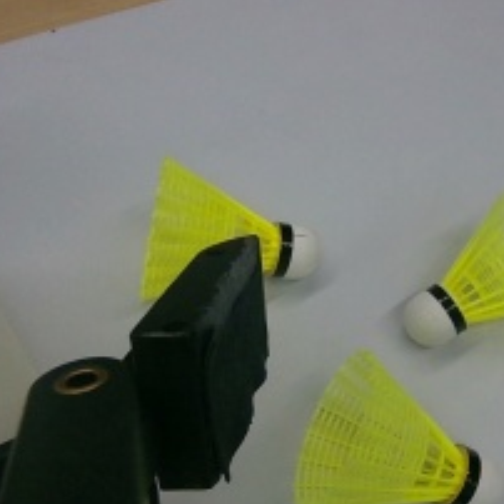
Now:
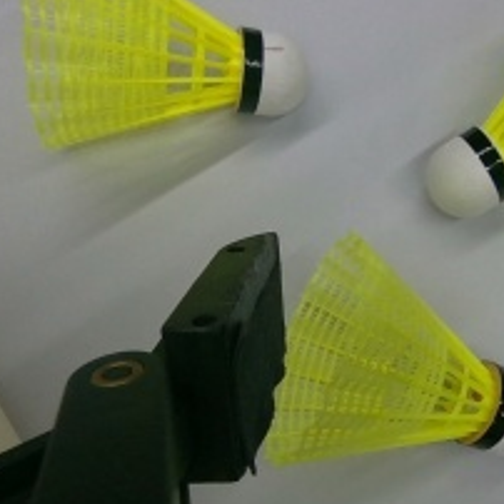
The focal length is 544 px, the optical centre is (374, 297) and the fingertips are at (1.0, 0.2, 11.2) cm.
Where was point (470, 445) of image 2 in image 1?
out of view
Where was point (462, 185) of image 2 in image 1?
[430, 322]
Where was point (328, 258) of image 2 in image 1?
[339, 372]
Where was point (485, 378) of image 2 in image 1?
[456, 452]
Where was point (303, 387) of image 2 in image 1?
[320, 473]
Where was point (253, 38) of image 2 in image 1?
[286, 229]
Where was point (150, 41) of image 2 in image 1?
[225, 230]
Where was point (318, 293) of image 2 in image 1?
[330, 400]
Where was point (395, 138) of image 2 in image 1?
[380, 294]
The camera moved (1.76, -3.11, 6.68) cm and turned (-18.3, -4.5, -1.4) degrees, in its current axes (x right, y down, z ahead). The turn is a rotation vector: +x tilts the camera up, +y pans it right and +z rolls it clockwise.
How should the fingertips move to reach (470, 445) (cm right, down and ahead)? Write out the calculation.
Match in image 1: out of view, so can't triangulate
Estimated depth ~ 16.0 cm
Right of the camera = (x - centre x) * depth / focal length = (470 - 374) * 16.0 / 544 = 2.8 cm
Down from the camera = (y - centre y) * depth / focal length = (445 - 297) * 16.0 / 544 = 4.4 cm
From the fingertips = (right, down, depth) - fingertips = (2.8, 4.4, 16.0) - (1.0, 0.2, 11.2) = (1.8, 4.2, 4.8) cm
Would the fingertips close on that exact spot? no
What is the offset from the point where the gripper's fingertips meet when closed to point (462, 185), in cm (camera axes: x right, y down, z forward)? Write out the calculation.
Match in image 1: (430, 322)
Lens distortion: small
Without the rotation = (430, 322) rotated by (18.3, 4.5, 1.4) degrees = (478, 146)
Disparity in y = 146 - 185 = -39 px
Pixels from centre = 146 - 297 = -151 px
Depth = (focal length * move down - pixels from centre * move ahead) / disparity = (544 * (-3.11) - (-151) * 6.68) / (-39) = (-1691.84 - (-1008.68)) / (-39) = -683.16 / (-39) = 17.5 cm
Right of the camera = (x - centre x) * depth / focal length = (462 - 374) * 17.5 / 544 = 2.8 cm
Down from the camera = (y - centre y) * depth / focal length = (185 - 297) * 17.5 / 544 = -3.6 cm
From the fingertips = (right, down, depth) - fingertips = (2.8, -3.6, 17.5) - (1.0, 0.2, 11.2) = (1.8, -3.8, 6.3) cm
Would the fingertips close on that exact spot? no
